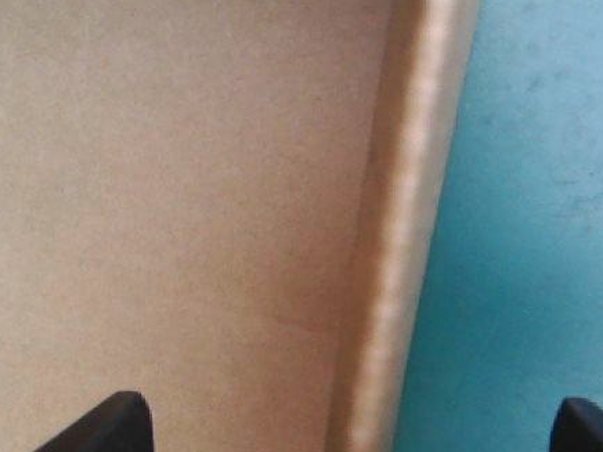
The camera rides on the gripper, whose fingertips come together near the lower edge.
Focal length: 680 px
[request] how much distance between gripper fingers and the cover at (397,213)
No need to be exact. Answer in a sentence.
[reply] The distance separating the cover at (397,213) from the fingertips is 7 cm.
